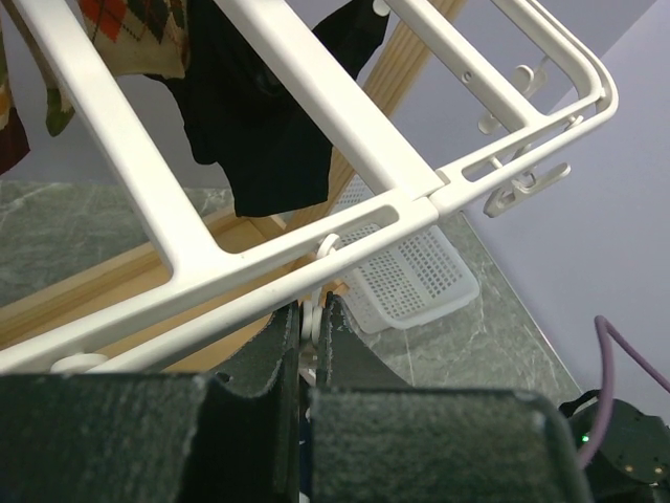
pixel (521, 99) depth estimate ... 208mm
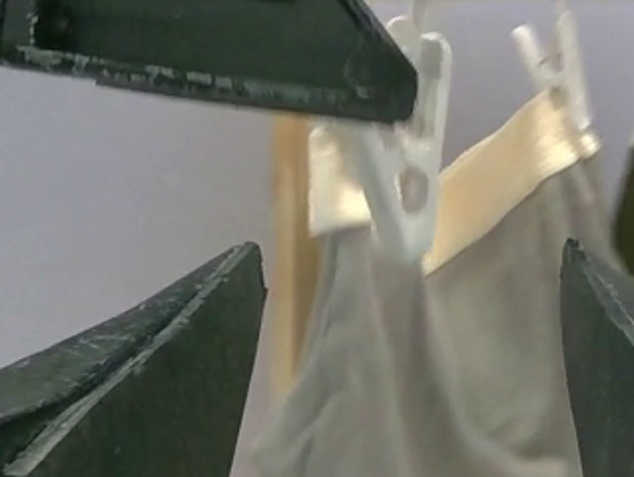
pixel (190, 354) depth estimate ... 113mm
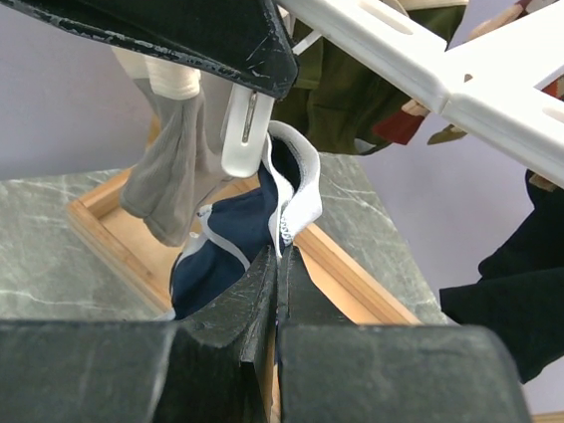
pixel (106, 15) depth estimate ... 112mm
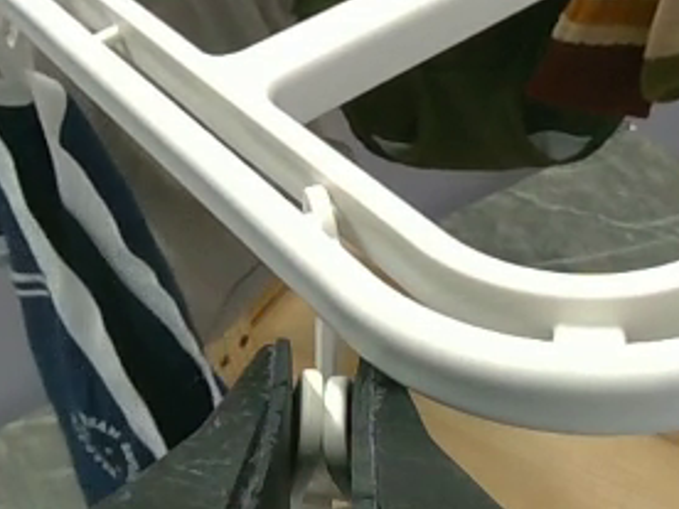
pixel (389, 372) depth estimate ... 130mm
